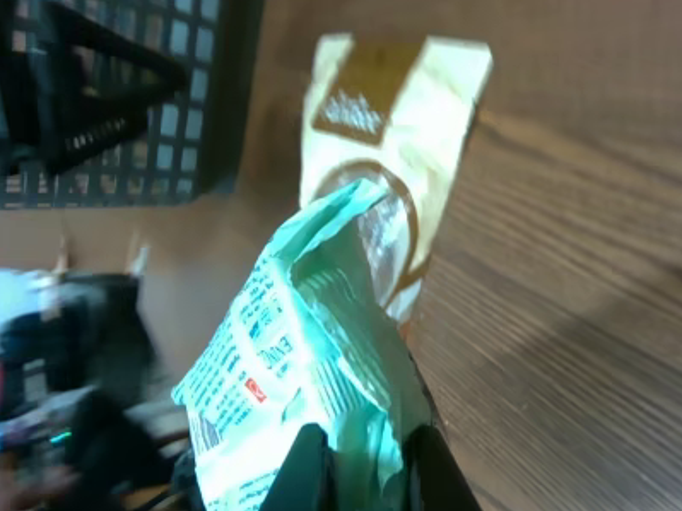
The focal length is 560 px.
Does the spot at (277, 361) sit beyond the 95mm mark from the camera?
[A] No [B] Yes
B
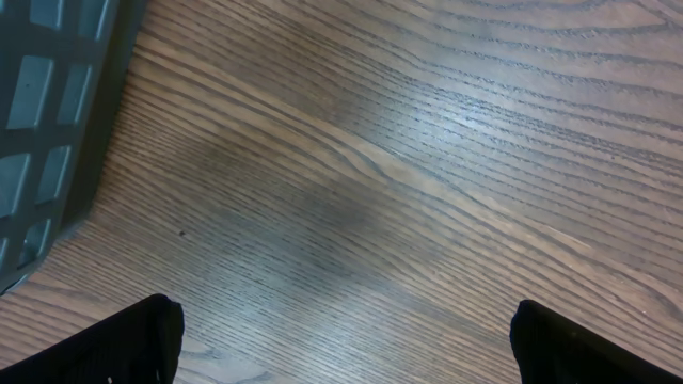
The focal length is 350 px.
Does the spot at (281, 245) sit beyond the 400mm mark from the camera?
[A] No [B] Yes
A
